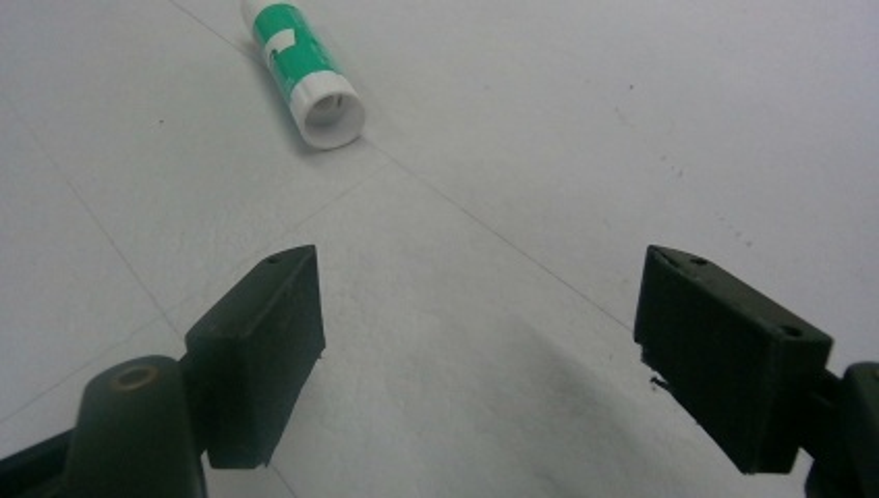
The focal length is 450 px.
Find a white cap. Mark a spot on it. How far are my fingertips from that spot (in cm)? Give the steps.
Where the fingertips would meet: at (474, 283), depth ~ 11.2 cm
White cap: at (328, 111), depth ~ 16.1 cm
Ahead = object depth - fingertip depth = 16.1 - 11.2 = 4.9 cm
Right of the fingertips ~ -4.8 cm
Down from the fingertips ~ -5.8 cm
Total distance = sqrt(ahead**2 + right**2 + down**2) = sqrt(4.9**2 + (-4.8)**2 + (-5.8)**2) = 9.0 cm
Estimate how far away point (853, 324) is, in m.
0.13
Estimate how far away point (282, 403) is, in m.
0.08
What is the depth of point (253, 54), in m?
0.21
